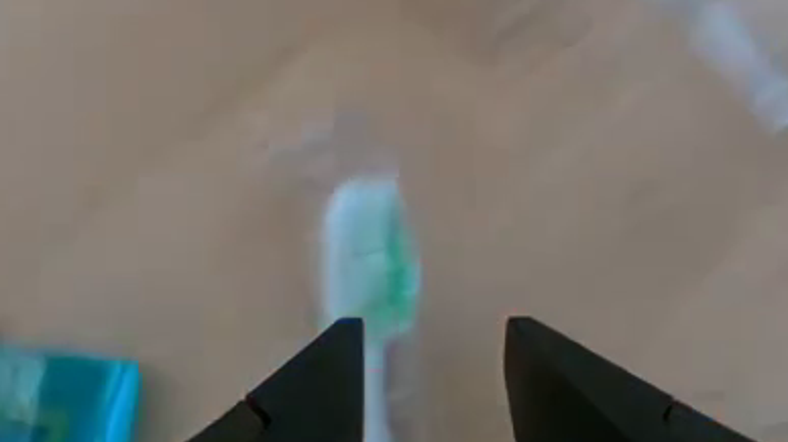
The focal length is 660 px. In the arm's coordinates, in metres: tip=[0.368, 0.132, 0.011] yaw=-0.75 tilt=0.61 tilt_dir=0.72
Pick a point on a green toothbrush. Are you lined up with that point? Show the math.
Green toothbrush: pixel (371, 271)
Spot straight below the gripper: (420, 346)
Offset right in the image ≈ -0.009 m
Offset up in the image ≈ 0.014 m
Image right, in the arm's axes = (cos(yaw), sin(yaw)) = (cos(-0.75), sin(-0.75)) = (0.732, -0.682)
Image up, in the arm's axes = (-sin(yaw), cos(yaw)) = (0.682, 0.732)
Move = offset right × image right + offset up × image up = -0.009 × (0.732, -0.682) + 0.014 × (0.682, 0.732) = (0.003, 0.016) m
Goal = tip + move = (0.368, 0.132) + (0.003, 0.016) = (0.371, 0.148) m
Distance to move = √(0.003² + 0.016²) = 0.016 m
Lined up (within 0.02 m)? 0.016 < 0.02, so yes
